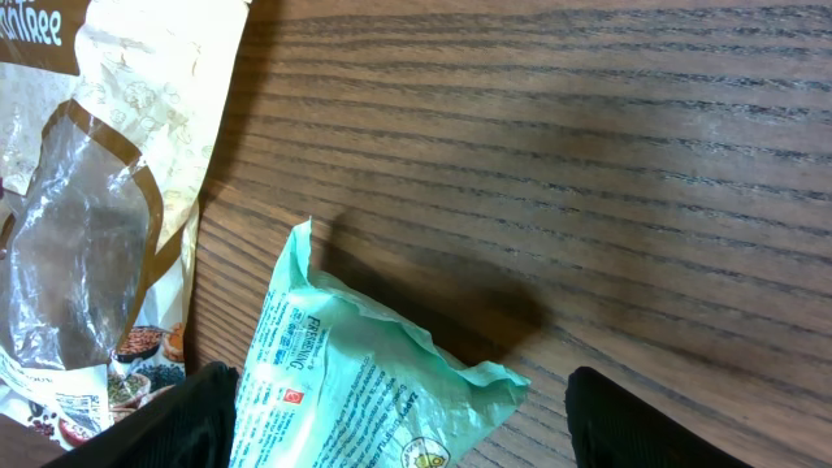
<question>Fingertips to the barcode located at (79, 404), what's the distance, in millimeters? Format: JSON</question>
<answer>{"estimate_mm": 137}</answer>
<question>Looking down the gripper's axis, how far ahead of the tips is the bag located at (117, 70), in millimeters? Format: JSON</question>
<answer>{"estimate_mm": 61}</answer>
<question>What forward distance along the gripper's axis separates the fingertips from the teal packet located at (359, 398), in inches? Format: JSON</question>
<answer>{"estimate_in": 0.5}</answer>
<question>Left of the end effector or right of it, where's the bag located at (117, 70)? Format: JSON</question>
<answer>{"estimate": "left"}</answer>
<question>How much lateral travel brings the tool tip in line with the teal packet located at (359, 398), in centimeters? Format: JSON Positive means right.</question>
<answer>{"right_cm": -1.4}</answer>
